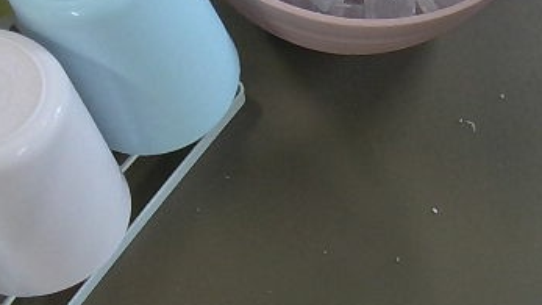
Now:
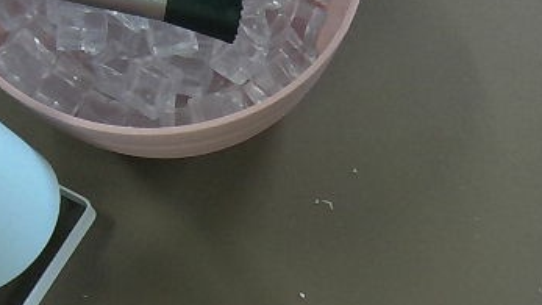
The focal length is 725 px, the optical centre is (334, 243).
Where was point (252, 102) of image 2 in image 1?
[421, 10]
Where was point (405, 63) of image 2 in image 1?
out of view
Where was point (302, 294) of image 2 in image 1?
[434, 210]
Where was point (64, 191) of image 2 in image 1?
hidden
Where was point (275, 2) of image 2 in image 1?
out of view
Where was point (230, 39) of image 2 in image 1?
out of view
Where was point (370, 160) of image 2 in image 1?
[519, 87]
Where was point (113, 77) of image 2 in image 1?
out of view
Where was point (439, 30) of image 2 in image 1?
out of view
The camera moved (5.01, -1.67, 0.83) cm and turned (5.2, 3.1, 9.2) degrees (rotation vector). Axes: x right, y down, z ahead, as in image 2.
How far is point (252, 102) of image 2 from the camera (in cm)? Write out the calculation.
Match in image 1: (421, 10)
Lens distortion: small
With the camera's turn undone = (421, 10) rotated by (-5.2, -3.1, -9.2) degrees = (348, 74)
Shift in x = 348 - 252 = 96 px
Pixels from centre = 348 - 334 = 14 px
Depth = (focal length * move right - pixels from centre * move ahead) / shift = (725 * 5.01 - 14 * 0.83) / 96 = (3632.25 - 11.62) / 96 = 3620.63 / 96 = 37.7 cm
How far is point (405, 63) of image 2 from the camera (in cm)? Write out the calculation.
Match in image 1: out of view, so can't triangulate
Depth ~ 44.4 cm
